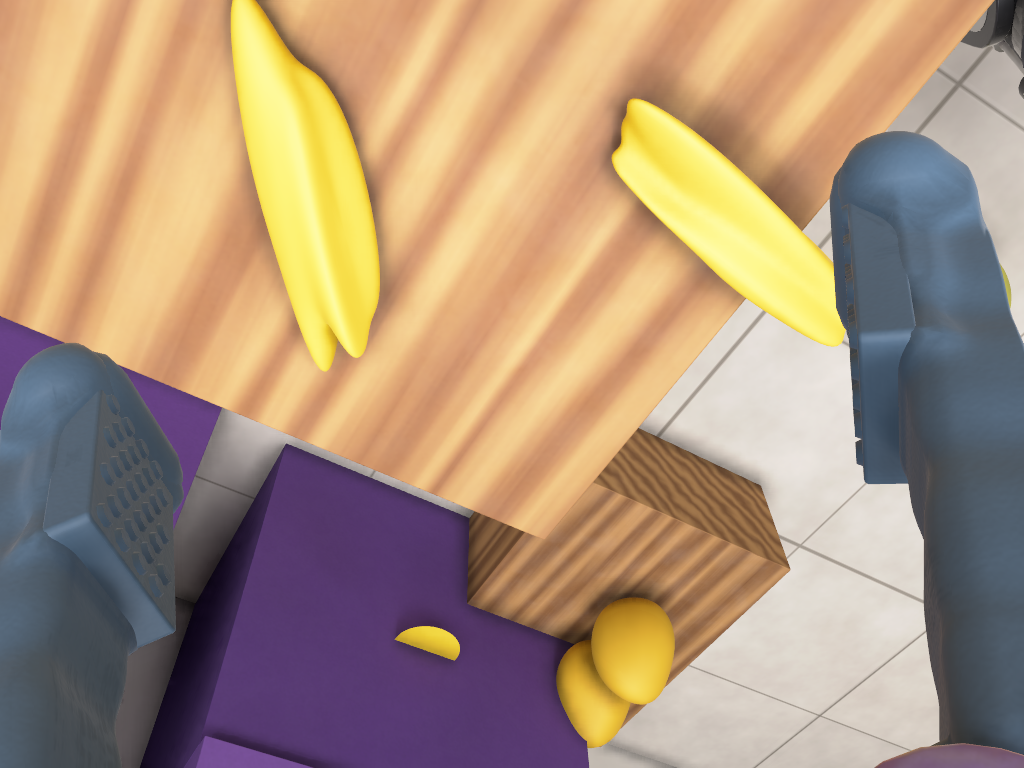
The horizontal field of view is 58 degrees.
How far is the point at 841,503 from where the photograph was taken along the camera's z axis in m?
1.813

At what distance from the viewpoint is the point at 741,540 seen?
1.587 m

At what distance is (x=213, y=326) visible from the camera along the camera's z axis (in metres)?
0.560

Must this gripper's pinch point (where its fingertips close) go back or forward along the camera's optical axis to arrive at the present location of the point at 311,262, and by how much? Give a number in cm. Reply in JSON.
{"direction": "forward", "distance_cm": 35.1}

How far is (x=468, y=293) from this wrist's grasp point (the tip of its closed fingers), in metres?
0.418

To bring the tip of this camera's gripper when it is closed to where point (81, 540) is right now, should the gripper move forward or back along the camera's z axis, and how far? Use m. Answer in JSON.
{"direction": "back", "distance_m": 0.031}

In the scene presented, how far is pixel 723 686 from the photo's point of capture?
84.31 inches

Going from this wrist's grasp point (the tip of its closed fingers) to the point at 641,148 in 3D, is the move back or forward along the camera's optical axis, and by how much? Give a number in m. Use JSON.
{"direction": "forward", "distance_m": 0.346}

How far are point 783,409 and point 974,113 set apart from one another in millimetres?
577

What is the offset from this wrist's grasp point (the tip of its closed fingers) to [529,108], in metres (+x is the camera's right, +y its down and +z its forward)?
(0.014, -0.136, 0.351)

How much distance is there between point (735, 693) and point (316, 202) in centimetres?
197.5

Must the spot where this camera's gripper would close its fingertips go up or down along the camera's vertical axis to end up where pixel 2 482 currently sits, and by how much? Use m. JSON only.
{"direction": "down", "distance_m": 0.021}

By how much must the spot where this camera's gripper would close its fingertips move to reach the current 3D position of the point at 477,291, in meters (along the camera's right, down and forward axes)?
(-0.016, -0.046, 0.414)

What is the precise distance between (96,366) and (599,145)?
15.98 inches

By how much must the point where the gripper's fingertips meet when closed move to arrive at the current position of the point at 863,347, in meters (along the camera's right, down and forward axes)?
(0.041, 0.005, -0.041)

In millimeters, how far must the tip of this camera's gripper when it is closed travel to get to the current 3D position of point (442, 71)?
372

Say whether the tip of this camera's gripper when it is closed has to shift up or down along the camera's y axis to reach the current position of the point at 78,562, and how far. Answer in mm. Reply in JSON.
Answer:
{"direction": "down", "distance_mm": 29}

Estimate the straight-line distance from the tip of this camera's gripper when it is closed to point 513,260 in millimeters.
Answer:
407

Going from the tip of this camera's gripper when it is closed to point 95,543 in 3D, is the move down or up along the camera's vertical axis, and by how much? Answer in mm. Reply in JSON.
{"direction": "down", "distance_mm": 27}

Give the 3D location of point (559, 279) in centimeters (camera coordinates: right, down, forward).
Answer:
(2.8, -6.2, 54.6)
